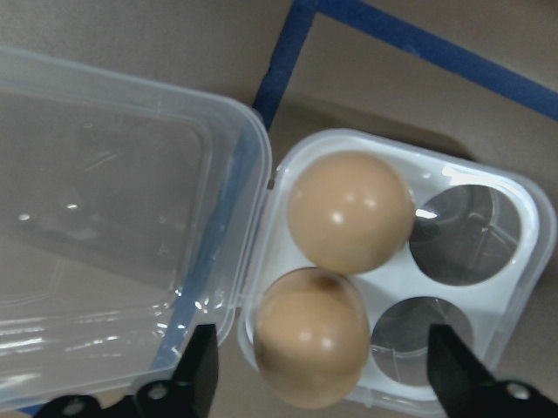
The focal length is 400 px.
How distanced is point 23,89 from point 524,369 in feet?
0.85

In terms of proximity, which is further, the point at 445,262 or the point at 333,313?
the point at 445,262

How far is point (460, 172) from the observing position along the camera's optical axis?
143 mm

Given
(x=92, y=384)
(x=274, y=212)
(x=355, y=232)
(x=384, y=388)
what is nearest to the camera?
(x=355, y=232)

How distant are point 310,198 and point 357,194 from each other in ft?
0.05

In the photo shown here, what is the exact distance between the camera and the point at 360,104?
0.16 meters

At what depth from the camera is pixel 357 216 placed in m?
0.12

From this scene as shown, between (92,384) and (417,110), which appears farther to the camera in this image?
(92,384)

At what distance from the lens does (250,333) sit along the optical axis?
154 millimetres

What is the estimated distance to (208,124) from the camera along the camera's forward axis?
0.17 m

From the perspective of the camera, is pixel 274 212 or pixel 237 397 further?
pixel 237 397

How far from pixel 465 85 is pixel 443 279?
78 mm

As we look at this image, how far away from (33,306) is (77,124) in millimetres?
90

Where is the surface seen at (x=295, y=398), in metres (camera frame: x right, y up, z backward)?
(0.004, -0.062, -0.132)

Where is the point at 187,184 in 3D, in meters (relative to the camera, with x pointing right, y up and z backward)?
(-0.041, 0.011, -0.173)

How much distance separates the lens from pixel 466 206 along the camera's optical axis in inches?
6.80

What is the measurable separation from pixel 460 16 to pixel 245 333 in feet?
0.49

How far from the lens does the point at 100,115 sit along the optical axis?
0.17m

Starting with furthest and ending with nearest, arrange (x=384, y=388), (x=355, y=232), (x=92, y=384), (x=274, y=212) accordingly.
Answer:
1. (x=92, y=384)
2. (x=384, y=388)
3. (x=274, y=212)
4. (x=355, y=232)

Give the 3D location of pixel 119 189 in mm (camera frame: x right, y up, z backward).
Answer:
(-70, 9, -174)

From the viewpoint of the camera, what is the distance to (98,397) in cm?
20.3

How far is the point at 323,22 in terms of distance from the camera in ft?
0.51

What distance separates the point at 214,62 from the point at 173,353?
136 mm
